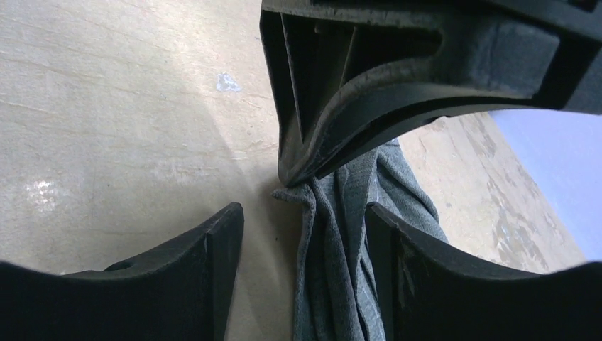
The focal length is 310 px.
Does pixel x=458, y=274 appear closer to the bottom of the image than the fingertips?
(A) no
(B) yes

(B) yes

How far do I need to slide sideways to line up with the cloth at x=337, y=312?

1.7 cm to the right.

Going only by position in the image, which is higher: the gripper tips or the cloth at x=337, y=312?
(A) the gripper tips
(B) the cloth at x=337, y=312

(A) the gripper tips

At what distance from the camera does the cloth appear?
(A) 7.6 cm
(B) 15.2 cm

(B) 15.2 cm

